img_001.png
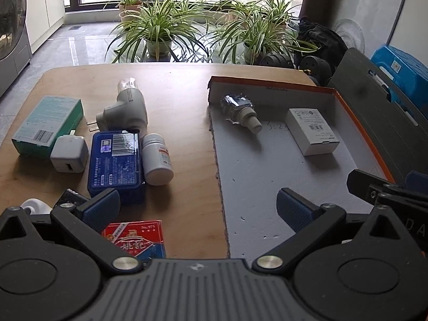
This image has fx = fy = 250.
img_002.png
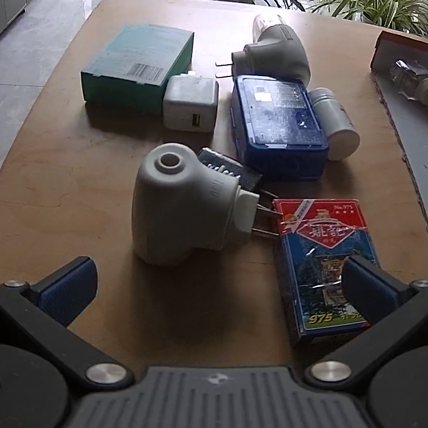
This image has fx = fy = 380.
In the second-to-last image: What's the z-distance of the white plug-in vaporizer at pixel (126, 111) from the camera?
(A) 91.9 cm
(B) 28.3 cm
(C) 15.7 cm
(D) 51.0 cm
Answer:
(B) 28.3 cm
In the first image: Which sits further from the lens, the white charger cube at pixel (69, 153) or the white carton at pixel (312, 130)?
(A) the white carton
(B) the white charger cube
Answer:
(A) the white carton
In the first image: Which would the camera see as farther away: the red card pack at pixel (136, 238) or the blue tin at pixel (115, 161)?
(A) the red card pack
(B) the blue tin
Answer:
(B) the blue tin
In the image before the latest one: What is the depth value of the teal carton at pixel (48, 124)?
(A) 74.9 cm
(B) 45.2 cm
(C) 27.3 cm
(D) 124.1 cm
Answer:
(C) 27.3 cm
